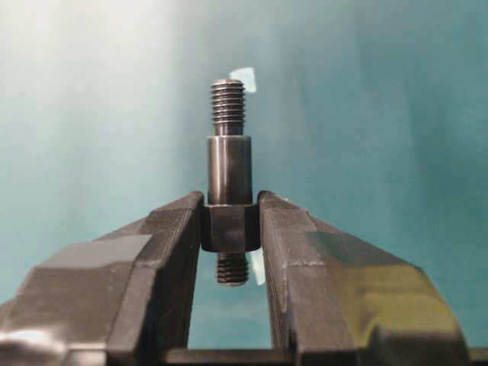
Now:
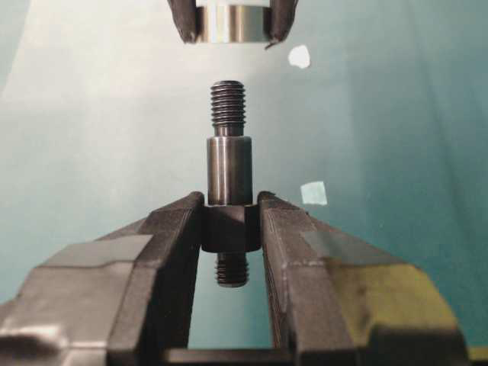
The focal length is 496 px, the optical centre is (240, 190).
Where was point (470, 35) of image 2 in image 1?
out of view
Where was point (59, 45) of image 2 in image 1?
out of view
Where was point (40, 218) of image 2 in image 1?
out of view
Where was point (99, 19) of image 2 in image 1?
out of view
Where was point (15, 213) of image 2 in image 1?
out of view
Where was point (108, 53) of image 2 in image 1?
out of view
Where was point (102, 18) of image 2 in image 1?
out of view
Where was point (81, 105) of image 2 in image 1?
out of view
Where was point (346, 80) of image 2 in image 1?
out of view
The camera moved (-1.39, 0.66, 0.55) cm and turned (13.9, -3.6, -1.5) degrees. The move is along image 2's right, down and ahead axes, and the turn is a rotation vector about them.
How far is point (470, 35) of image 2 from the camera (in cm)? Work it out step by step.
Match in image 1: out of view, so can't triangulate
Estimated depth ≈ 23.9 cm
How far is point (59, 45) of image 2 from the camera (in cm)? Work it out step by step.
Match in image 1: out of view, so can't triangulate
Estimated depth ≈ 28.8 cm
